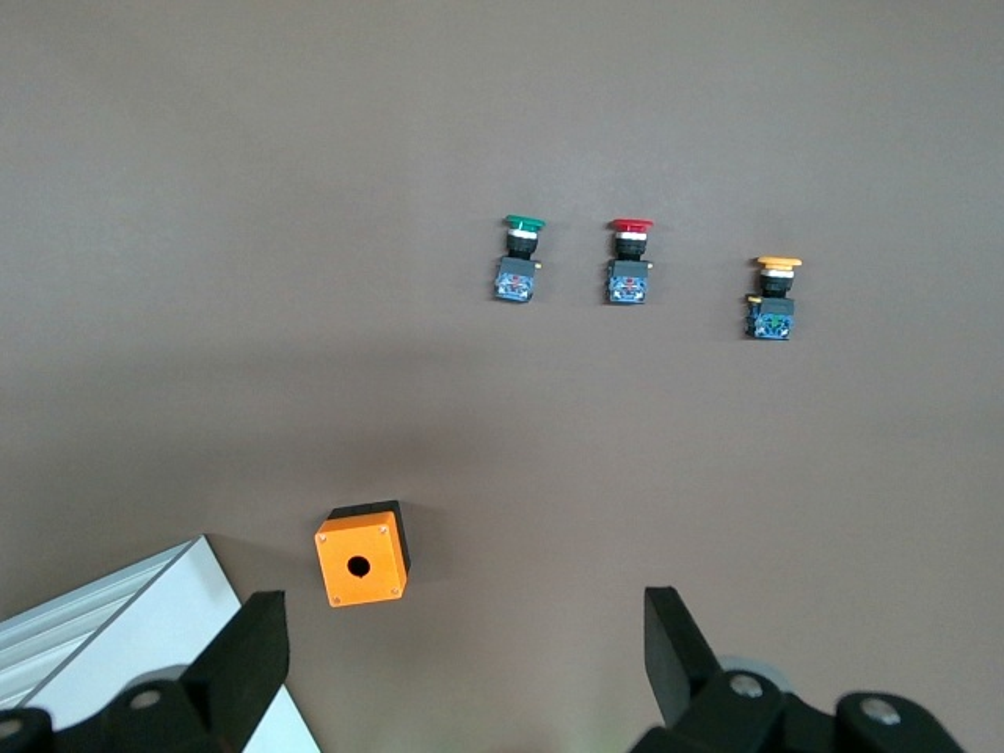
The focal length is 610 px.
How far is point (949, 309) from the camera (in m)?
0.602
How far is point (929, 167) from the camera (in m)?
0.576
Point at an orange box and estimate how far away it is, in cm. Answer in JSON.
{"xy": [361, 542], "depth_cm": 58.1}
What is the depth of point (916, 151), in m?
0.573
